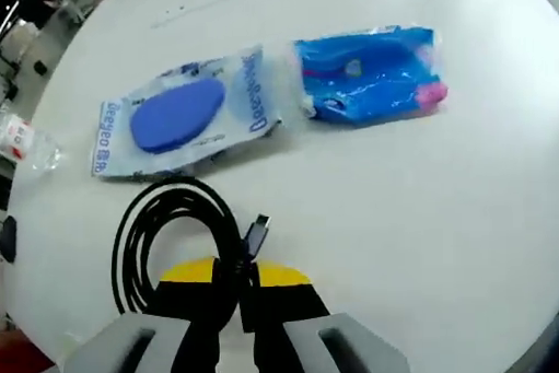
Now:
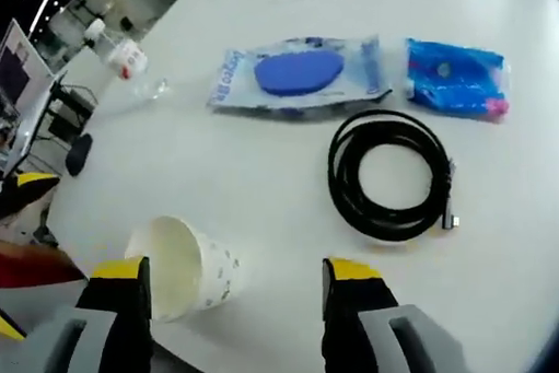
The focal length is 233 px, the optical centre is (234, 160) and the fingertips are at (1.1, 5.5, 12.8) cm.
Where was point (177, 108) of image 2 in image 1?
[71, 182]
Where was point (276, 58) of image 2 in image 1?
[151, 101]
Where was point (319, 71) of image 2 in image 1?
[196, 110]
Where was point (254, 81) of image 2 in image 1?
[130, 138]
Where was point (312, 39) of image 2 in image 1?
[188, 67]
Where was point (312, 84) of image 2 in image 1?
[189, 130]
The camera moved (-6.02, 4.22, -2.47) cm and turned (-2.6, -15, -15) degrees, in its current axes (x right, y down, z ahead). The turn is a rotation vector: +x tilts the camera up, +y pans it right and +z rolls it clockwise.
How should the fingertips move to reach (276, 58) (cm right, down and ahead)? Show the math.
Match in image 1: (151, 101)
Lens distortion: too large to triangulate
Estimated depth ~ 26.8 cm
Right of the camera ~ 5.2 cm
Down from the camera ~ -12.7 cm
From the fingertips = (right, down, depth) - fingertips = (5.2, -12.7, 26.8) - (1.1, 5.5, 12.8) = (4.1, -18.2, 14.0) cm
Is that point where the fingertips would close? no
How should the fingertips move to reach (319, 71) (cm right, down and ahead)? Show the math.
Match in image 1: (196, 110)
Lens distortion: too large to triangulate
Estimated depth ~ 22.6 cm
Right of the camera ~ 9.2 cm
Down from the camera ~ -9.6 cm
From the fingertips = (right, down, depth) - fingertips = (9.2, -9.6, 22.6) - (1.1, 5.5, 12.8) = (8.1, -15.1, 9.8) cm
Is that point where the fingertips would close? no
